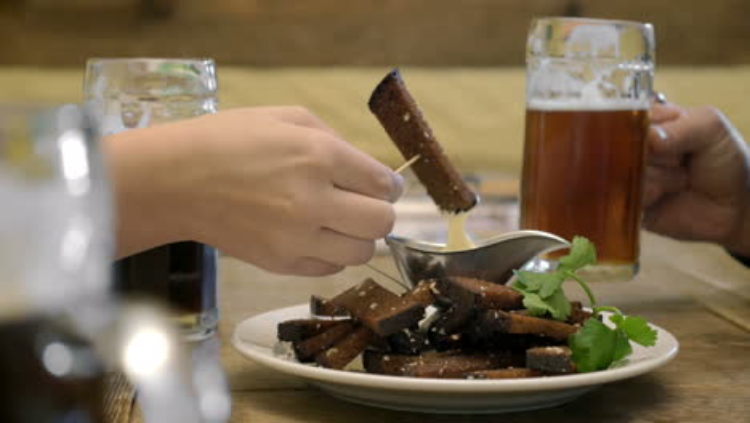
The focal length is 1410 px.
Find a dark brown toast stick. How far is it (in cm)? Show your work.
Pixel: (435, 364)
Endpoints: (364, 364), (521, 359)
Size in the image = √((521 - 364)² + (364 - 359)²) = 157 px
Actual size ≈ 8.7 cm
Depth = focal length · actual size / size in the image = 1410 · 8.7 / 157 = 78.1 cm
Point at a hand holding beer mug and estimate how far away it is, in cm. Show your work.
Pixel: (588, 133)
Endpoints: (585, 21), (595, 277)
Size in the image = √((595 - 585)² + (277 - 21)²) = 256 px
Actual size ≈ 20.1 cm
Depth = focal length · actual size / size in the image = 1410 · 20.1 / 256 = 110.7 cm
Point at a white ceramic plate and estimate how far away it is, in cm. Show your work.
Pixel: (435, 388)
Endpoints: (233, 343), (665, 362)
Size in the image = √((665 - 233)² + (362 - 343)²) = 432 px
Actual size ≈ 23.4 cm
Depth = focal length · actual size / size in the image = 1410 · 23.4 / 432 = 76.4 cm
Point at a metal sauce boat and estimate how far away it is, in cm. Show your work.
Pixel: (471, 260)
Endpoints: (396, 263), (569, 244)
Size in the image = √((569 - 396)² + (263 - 244)²) = 174 px
Actual size ≈ 11.4 cm
Depth = focal length · actual size / size in the image = 1410 · 11.4 / 174 = 92.4 cm
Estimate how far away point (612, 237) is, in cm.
109.7
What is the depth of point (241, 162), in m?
0.826
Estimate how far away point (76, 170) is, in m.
0.499
